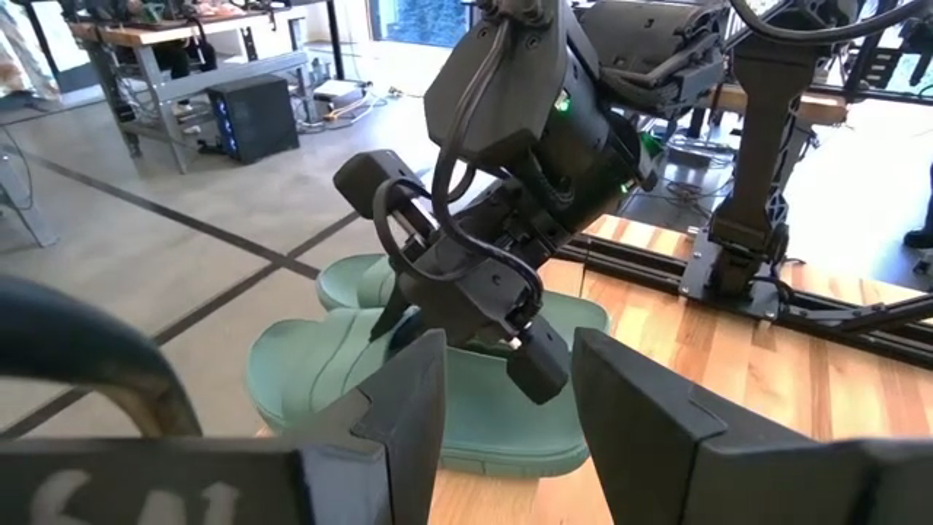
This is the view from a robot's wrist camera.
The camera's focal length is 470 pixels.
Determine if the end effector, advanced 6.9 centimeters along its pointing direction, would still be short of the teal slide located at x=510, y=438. Yes.
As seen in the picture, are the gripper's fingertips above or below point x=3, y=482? Above.
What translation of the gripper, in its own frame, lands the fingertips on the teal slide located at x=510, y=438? 1.6 centimeters right / 15.1 centimeters down / 15.0 centimeters forward.
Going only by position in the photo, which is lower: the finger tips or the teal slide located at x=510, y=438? The teal slide located at x=510, y=438.
